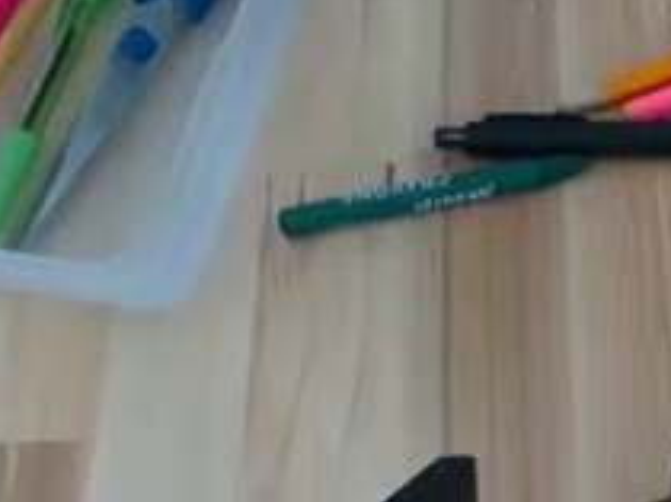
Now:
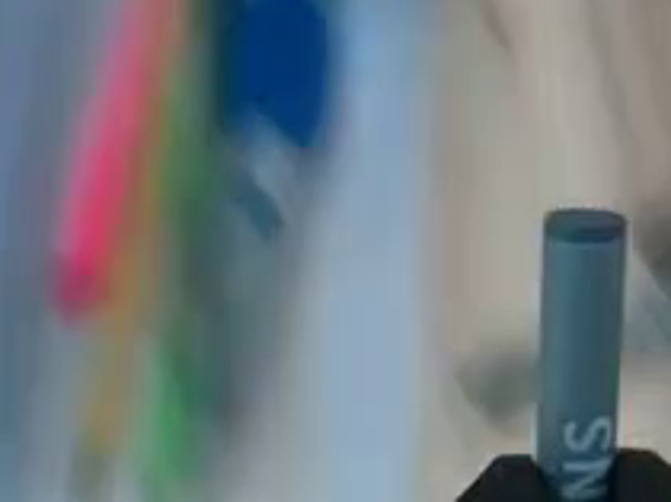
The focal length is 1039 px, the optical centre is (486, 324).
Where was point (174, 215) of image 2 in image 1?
[62, 30]
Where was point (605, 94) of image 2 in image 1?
[442, 43]
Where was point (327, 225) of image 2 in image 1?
[195, 75]
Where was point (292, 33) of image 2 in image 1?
out of view
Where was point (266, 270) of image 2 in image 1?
[131, 94]
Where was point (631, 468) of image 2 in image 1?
on the gripper
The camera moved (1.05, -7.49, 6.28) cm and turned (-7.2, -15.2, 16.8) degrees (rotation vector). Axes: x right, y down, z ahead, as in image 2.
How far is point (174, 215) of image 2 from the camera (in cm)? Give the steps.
Match in image 1: (62, 30)
Lens distortion: small
Corrected for the turn = (62, 30) rotated by (7.2, 15.2, -16.8) degrees = (265, 7)
Disparity in y = 7 − 215 = -208 px
Pixels from centre = 7 − 324 = -317 px
Depth = (focal length × move down − pixels from centre × move ahead) ÷ disparity = (1039 × (-7.49) − (-317) × 6.28) ÷ (-208) = (-7782.11 − (-1990.76)) ÷ (-208) = -5791.35 ÷ (-208) = 27.8 cm
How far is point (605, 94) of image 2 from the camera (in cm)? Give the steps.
Match in image 1: (442, 43)
Lens distortion: small
Corrected for the turn = (442, 43) rotated by (7.2, 15.2, -16.8) degrees = (617, -122)
Disparity in y = -122 − 94 = -216 px
Pixels from centre = -122 − 324 = -446 px
Depth = (focal length × move down − pixels from centre × move ahead) ÷ disparity = (1039 × (-7.49) − (-446) × 6.28) ÷ (-216) = (-7782.11 − (-2800.88)) ÷ (-216) = -4981.23 ÷ (-216) = 23.1 cm
